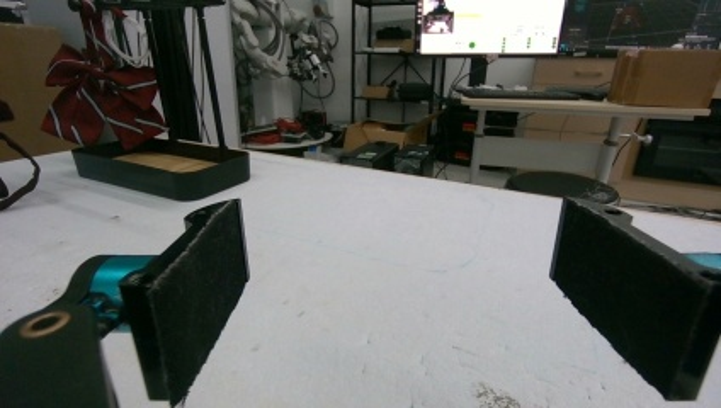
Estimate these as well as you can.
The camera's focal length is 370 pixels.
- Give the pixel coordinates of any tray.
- (160, 174)
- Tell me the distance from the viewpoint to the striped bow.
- 0.45 metres
